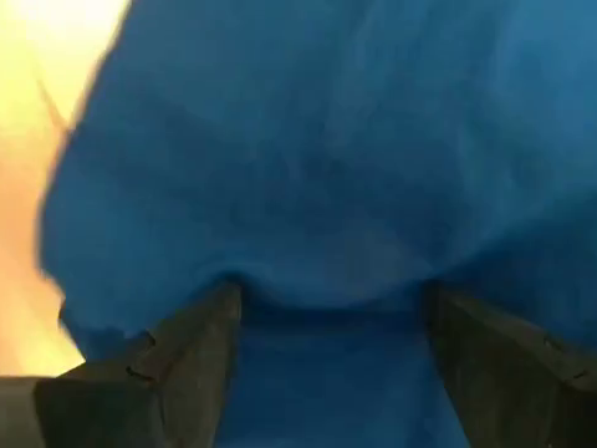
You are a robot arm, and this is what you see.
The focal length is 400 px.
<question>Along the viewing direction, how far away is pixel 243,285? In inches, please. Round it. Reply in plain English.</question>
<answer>In this image, the depth of pixel 243,285 is roughly 5in.</answer>
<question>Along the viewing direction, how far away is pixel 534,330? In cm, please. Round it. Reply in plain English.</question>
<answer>The depth of pixel 534,330 is 7cm.</answer>
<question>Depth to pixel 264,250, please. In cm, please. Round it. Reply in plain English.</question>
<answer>The range from the camera to pixel 264,250 is 12cm.</answer>
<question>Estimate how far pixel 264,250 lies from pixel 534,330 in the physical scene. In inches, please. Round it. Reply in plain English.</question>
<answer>distance from pixel 534,330 to pixel 264,250 is roughly 3in</answer>
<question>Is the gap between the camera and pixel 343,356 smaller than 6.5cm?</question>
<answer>No</answer>
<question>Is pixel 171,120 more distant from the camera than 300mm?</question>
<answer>No</answer>
